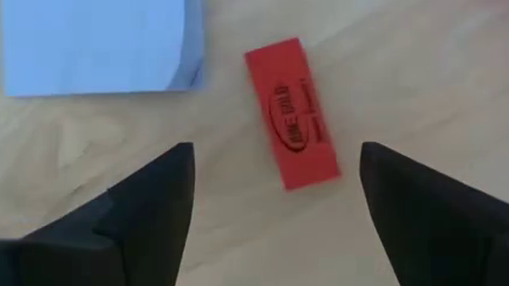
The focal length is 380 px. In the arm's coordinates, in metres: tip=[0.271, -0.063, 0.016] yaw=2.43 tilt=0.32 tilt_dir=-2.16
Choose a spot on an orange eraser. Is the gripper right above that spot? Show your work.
Orange eraser: pixel (278, 62)
Where the gripper would land: (277, 147)
Error right in the picture ~ 0.001 m
Error up in the picture ~ 0.030 m
Picture right, in the arm's axes = (cos(yaw), sin(yaw)) = (cos(2.43), sin(2.43)) = (-0.757, 0.653)
Picture up, in the arm's axes = (-sin(yaw), cos(yaw)) = (-0.653, -0.757)
Move = error right * picture right + error up * picture up = 0.001 * (-0.757, 0.653) + 0.030 * (-0.653, -0.757) = (-0.020, -0.022) m
Goal = tip + move = (0.271, -0.063) + (-0.020, -0.022) = (0.251, -0.085) m
Length of the move = sqrt((-0.020)**2 + (-0.022)**2) = 0.030 m
Lined up (within 0.02 m)? 0.030 >= 0.02, so no
